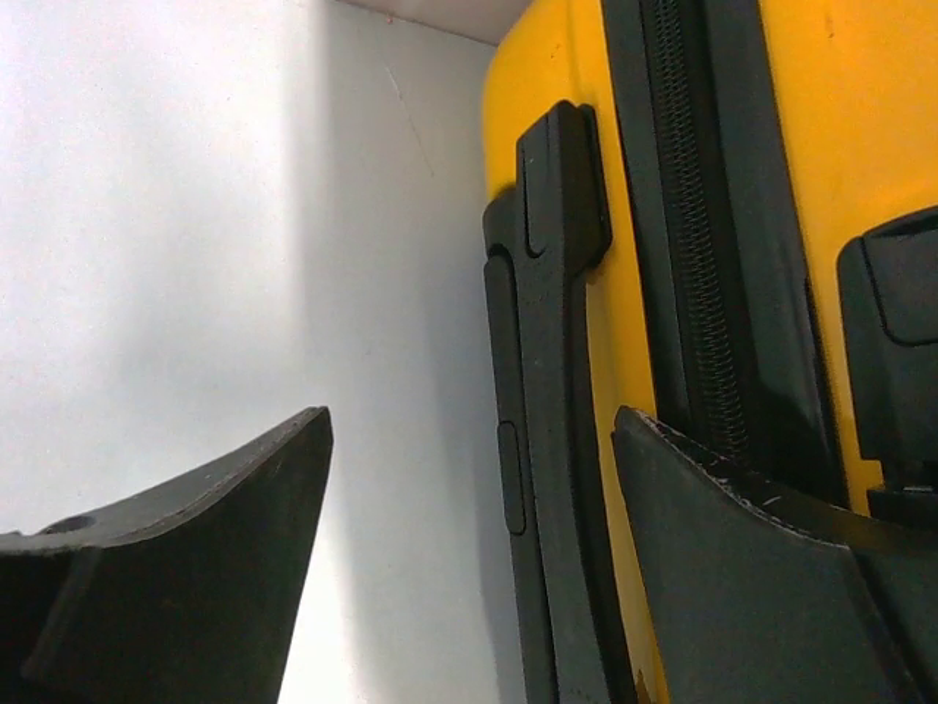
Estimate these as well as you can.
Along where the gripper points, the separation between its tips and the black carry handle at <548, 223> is 4.6 centimetres.
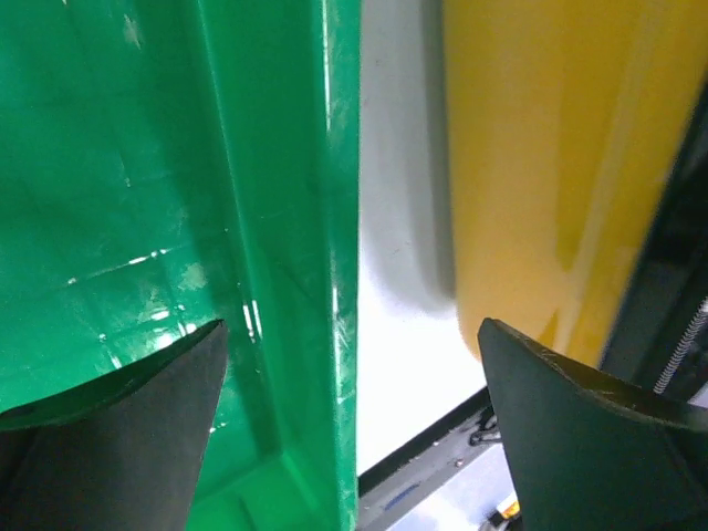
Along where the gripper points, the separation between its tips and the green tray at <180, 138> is 3.5 centimetres.
